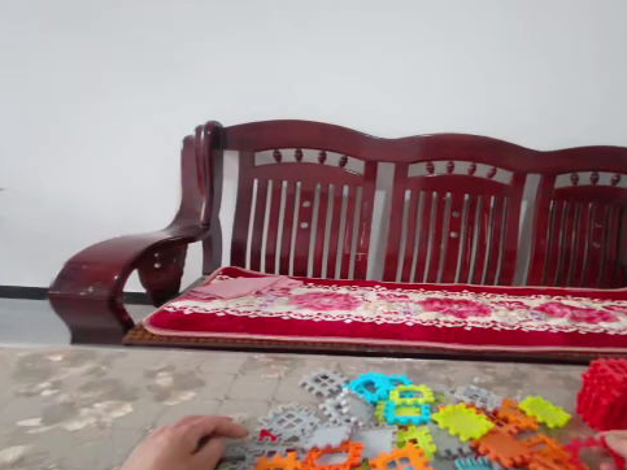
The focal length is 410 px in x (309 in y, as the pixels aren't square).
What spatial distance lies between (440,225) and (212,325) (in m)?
0.799

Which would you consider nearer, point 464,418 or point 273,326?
point 464,418

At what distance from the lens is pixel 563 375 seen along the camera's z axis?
533mm

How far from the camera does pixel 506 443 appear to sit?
0.370 metres

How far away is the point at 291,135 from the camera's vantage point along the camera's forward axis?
1.354m

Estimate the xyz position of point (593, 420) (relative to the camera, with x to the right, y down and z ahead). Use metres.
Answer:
(0.335, 0.297, 0.420)

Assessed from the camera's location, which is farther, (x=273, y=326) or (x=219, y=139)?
(x=219, y=139)

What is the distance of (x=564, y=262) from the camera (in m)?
1.275

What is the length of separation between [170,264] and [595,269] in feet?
4.473

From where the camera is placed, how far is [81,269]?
944 millimetres

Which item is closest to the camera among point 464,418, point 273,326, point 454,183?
point 464,418

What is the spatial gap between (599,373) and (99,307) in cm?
90.8

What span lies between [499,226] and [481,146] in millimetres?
357

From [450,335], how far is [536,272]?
631 mm

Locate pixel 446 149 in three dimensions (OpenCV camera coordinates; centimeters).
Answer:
(44.0, -37.1, 129.8)

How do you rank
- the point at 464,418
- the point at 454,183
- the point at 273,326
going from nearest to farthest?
the point at 464,418 < the point at 273,326 < the point at 454,183

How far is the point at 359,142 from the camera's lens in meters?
1.334

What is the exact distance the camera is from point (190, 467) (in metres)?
0.358

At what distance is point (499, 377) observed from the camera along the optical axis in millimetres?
533

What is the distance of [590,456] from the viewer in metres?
0.354

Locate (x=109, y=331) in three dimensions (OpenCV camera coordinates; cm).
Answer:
(-42.0, 27.4, 95.5)

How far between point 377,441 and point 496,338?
0.575 m
